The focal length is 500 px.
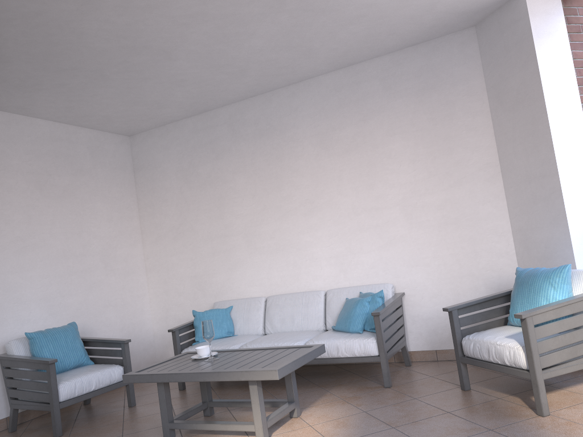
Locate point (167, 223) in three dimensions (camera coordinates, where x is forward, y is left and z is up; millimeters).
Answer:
(6023, 1484, -65)

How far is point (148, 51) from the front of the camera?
4.02 metres

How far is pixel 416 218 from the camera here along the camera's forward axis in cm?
467

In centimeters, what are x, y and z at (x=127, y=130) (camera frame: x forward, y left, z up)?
(602, 195, 106)

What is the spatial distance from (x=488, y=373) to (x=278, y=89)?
3.38 m

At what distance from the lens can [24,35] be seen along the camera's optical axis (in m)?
3.49

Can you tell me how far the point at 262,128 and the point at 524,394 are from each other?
3.50 meters

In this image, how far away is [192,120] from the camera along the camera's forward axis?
5.86m

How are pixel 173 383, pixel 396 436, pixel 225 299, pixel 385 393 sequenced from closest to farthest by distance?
pixel 396 436, pixel 385 393, pixel 173 383, pixel 225 299

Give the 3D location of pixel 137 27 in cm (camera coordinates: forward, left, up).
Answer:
(361, 110, 137)

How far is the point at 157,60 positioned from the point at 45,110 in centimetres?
154

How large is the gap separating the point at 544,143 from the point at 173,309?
4.27 metres

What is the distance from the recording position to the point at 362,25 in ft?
13.5

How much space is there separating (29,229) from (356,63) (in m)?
3.56

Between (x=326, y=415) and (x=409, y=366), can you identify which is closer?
(x=326, y=415)

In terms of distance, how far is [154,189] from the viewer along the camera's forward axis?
6.12 m

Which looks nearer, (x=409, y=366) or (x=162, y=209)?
(x=409, y=366)

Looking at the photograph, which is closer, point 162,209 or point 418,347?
point 418,347

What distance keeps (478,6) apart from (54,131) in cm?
427

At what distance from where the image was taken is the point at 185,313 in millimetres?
5889

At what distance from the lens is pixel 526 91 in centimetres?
398

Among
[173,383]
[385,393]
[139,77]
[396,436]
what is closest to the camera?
[396,436]

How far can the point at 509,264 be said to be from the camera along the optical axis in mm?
4313
